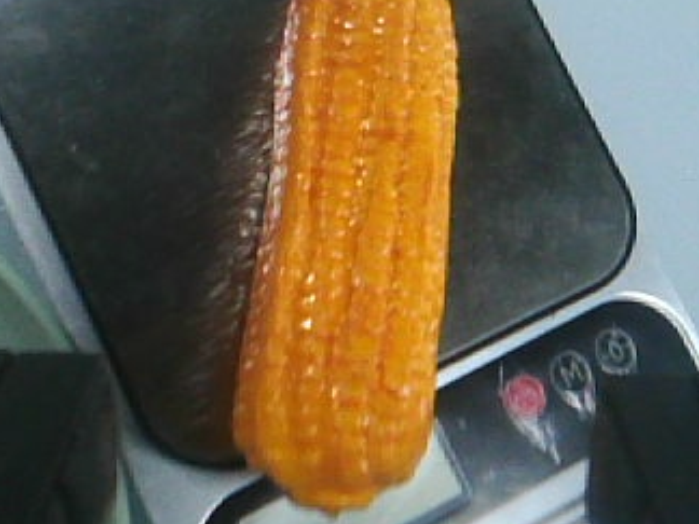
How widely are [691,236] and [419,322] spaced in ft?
0.46

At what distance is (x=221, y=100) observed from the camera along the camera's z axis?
25.3 cm

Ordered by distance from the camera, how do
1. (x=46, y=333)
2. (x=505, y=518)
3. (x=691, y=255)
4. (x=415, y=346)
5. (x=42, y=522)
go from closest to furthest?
(x=42, y=522)
(x=415, y=346)
(x=46, y=333)
(x=505, y=518)
(x=691, y=255)

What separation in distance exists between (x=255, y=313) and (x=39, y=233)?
60mm

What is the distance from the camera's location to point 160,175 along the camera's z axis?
247 millimetres

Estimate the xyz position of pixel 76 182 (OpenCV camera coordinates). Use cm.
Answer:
(-6.2, -1.8, 24.1)

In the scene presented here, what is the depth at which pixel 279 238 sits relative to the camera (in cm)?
21.9

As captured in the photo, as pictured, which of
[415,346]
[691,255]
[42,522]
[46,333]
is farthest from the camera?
[691,255]

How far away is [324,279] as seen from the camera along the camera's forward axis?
0.701 feet

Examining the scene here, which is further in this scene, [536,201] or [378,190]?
[536,201]

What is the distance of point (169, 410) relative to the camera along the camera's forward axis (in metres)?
0.24

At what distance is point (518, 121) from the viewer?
0.892 feet

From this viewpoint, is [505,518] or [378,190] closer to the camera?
[378,190]

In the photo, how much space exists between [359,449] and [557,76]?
0.398 ft

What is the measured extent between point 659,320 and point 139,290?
0.14m

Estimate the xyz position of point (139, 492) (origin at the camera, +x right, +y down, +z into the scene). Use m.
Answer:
(-0.049, 0.053, 0.251)

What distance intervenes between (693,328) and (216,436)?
0.15 metres

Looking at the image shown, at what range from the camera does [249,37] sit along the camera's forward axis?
0.845 feet

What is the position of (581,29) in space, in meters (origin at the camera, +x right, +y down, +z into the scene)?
(0.072, -0.073, 0.325)

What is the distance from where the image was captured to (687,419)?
0.10m

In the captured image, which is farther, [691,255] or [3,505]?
[691,255]

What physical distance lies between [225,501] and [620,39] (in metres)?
0.18

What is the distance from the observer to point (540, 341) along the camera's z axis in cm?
27.8
